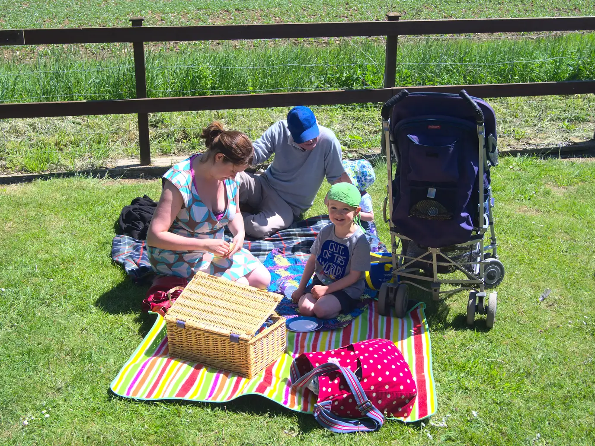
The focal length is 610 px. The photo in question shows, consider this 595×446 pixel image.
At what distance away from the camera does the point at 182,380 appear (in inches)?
127

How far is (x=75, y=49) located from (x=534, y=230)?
680 centimetres

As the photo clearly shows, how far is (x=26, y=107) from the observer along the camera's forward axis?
6.33m

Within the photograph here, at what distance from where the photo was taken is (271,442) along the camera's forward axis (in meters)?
2.86

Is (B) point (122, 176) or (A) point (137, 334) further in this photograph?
(B) point (122, 176)

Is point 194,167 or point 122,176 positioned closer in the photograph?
point 194,167

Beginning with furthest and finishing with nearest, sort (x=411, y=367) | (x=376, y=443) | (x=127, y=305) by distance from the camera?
(x=127, y=305), (x=411, y=367), (x=376, y=443)

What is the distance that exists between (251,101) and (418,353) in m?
4.01

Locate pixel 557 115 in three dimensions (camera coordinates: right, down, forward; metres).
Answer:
(3.48, -1.44, 8.14)

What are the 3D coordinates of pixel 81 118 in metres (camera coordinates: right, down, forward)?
(-2.78, -1.34, 7.88)

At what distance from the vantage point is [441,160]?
3550 millimetres

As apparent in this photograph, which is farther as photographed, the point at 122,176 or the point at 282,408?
the point at 122,176

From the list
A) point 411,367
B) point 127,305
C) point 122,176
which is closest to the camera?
point 411,367

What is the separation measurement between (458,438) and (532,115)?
20.4 ft

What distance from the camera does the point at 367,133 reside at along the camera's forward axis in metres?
7.53

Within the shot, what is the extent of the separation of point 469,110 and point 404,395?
1737mm

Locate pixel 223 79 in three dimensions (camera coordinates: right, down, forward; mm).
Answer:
(-946, -1836, 7819)

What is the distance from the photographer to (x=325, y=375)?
303 centimetres

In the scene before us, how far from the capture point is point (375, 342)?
3246 mm

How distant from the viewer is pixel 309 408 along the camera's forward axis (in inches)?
119

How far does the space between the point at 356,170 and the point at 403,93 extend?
1.95m

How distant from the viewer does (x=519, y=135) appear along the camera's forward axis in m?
7.55

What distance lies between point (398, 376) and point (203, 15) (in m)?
19.2
